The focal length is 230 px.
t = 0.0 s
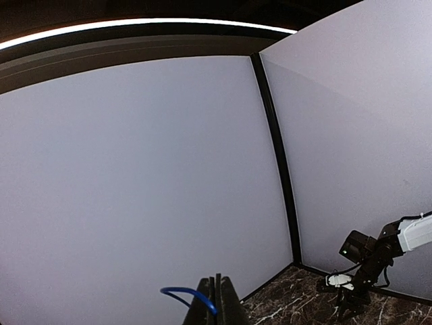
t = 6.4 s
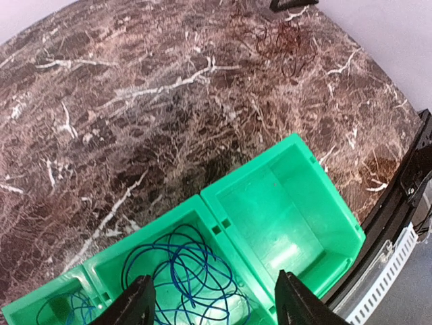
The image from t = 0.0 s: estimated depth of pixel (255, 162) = 887 mm
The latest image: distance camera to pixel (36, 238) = 229 mm
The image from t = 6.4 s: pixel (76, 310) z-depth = 204 mm
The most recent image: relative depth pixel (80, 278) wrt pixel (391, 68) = -293 mm
